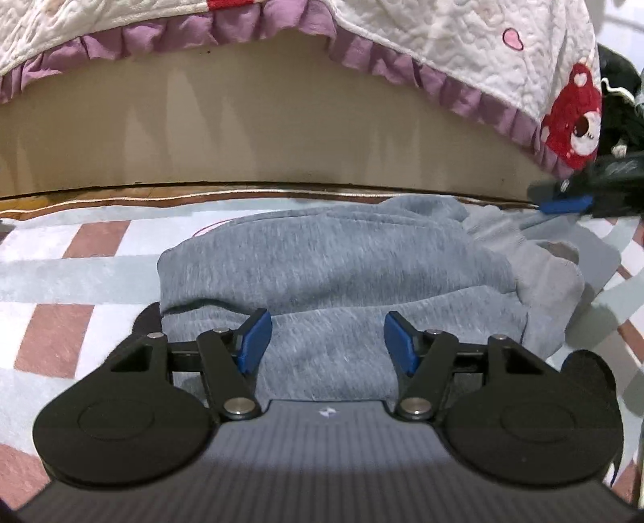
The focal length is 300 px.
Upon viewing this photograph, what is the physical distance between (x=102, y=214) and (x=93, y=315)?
16.5cm

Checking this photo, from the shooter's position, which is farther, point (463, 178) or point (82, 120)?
point (463, 178)

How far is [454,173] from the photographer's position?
17.57 inches

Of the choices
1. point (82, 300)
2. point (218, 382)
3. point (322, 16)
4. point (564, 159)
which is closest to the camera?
point (218, 382)

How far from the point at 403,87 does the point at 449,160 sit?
5.61 inches

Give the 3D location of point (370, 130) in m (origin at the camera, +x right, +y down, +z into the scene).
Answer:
(0.061, -0.163, 0.383)

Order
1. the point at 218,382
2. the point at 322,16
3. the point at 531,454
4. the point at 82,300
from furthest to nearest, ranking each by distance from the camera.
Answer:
the point at 322,16
the point at 82,300
the point at 218,382
the point at 531,454

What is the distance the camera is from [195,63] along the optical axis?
0.283 m

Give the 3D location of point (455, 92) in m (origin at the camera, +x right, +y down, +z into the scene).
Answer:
(0.179, -0.217, 0.345)

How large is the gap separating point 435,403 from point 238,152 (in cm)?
37.0

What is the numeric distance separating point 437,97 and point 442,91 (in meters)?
0.013

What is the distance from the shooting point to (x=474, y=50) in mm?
311

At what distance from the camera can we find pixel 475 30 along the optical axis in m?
0.296

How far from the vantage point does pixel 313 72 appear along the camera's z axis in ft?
1.058

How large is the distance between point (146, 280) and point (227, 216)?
4.76 inches

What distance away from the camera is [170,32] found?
0.800 feet

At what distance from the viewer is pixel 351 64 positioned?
1.010 feet

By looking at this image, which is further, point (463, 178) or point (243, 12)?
point (463, 178)

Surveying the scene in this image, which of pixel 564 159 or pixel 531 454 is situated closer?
pixel 531 454

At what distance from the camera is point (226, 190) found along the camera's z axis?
14.28 inches

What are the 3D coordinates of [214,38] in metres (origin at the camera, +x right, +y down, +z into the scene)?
(-0.127, -0.243, 0.265)

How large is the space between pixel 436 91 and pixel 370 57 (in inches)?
3.97

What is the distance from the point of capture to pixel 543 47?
296 mm
